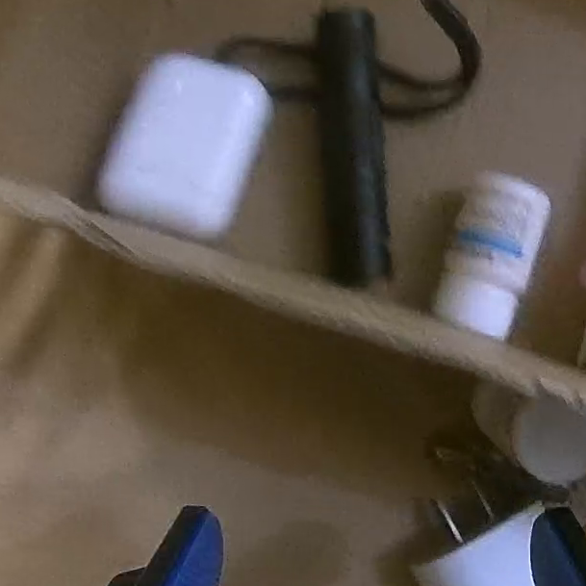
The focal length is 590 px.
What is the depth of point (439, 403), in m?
0.177
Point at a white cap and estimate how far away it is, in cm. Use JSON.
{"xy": [561, 440], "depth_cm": 14.2}
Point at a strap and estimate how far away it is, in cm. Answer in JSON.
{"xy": [465, 51], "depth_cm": 18.0}
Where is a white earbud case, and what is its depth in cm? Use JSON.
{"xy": [184, 144], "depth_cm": 15.5}
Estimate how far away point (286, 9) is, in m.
0.171
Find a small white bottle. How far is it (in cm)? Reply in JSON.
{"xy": [490, 252], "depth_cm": 16.8}
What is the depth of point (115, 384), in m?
0.155
